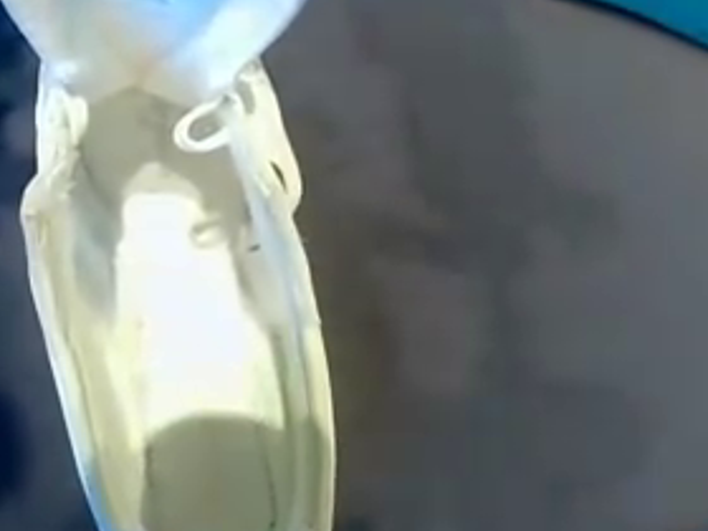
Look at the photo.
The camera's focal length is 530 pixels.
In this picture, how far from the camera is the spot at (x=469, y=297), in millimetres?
about 260mm
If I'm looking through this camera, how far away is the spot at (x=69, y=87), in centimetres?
about 13.2cm
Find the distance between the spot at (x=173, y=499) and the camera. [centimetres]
about 18.6cm
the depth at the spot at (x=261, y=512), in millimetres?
about 195mm
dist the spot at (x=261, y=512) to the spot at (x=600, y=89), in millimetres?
about 348mm
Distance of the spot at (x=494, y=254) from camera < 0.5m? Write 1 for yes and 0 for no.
1
